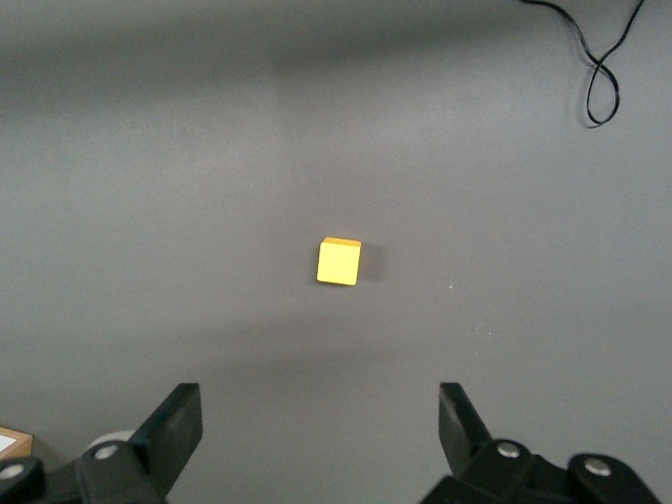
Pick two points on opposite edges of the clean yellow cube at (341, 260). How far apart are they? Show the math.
Physical span ~ 4.9 cm
Edges: (319, 258), (358, 263)
Apparent span = sqrt((358 - 319)**2 + (263 - 258)**2) = 39 px
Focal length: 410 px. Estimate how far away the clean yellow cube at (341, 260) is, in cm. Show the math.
Depth = focal length * physical span / apparent span = 410 * 4.9 / 39 = 51.5 cm
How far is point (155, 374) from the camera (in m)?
0.62
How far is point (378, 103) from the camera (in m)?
0.53
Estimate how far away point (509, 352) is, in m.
0.57
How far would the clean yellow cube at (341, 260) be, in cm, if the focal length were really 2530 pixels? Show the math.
Depth = focal length * physical span / apparent span = 2530 * 4.9 / 39 = 317.9 cm
